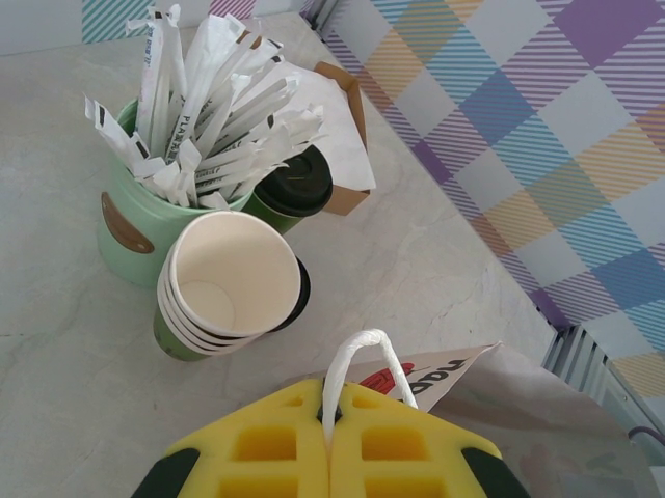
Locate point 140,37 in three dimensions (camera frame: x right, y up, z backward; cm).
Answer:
(-23.3, 26.7, -50.8)

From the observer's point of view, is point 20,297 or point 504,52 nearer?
point 20,297

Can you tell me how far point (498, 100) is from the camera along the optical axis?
640mm

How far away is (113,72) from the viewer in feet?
1.530

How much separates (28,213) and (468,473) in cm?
42.6

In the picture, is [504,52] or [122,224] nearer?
[122,224]

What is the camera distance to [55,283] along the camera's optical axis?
1.153 ft

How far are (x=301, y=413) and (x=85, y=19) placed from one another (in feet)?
1.728

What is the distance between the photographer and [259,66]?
0.943 feet

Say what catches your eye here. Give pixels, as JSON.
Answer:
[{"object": "bag handle", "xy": [364, 335]}]

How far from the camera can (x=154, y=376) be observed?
0.361 m

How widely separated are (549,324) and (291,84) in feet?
2.044

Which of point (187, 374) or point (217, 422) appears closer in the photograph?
point (217, 422)

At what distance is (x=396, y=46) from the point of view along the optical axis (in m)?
0.699

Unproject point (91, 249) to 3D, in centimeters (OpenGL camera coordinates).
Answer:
(-21.9, 0.1, -37.8)

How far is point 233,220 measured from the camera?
287 millimetres

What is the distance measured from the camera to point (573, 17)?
1.759 ft

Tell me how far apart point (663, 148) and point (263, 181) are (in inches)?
21.45
